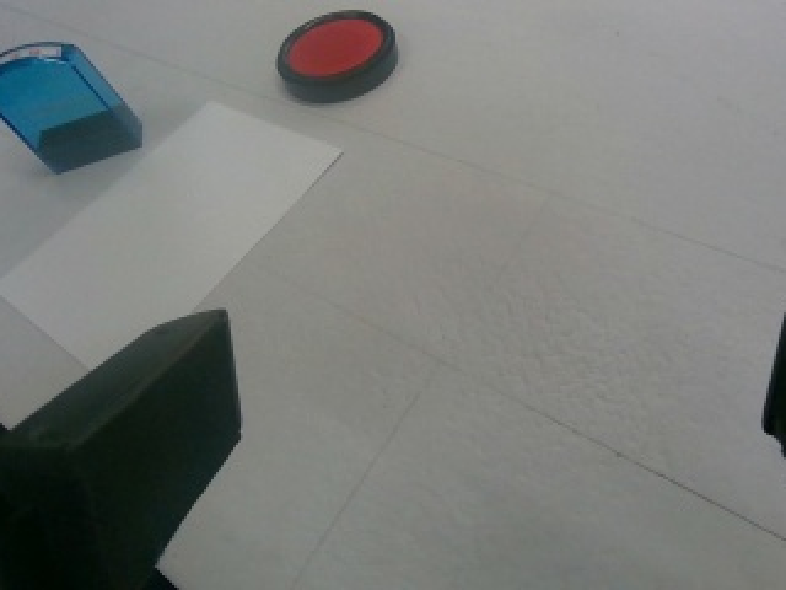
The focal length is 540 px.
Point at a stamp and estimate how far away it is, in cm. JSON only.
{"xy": [57, 104], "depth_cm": 26.4}
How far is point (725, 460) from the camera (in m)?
0.167
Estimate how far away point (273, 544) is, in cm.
17.3
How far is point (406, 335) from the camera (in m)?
0.207
